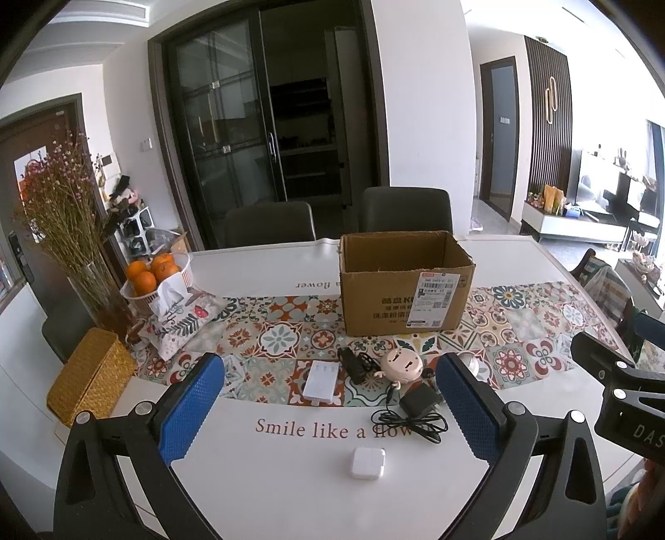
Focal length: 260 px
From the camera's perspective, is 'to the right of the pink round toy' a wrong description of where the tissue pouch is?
yes
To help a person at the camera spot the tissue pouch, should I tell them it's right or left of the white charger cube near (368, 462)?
left
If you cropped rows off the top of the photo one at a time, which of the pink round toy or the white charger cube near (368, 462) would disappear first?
the pink round toy
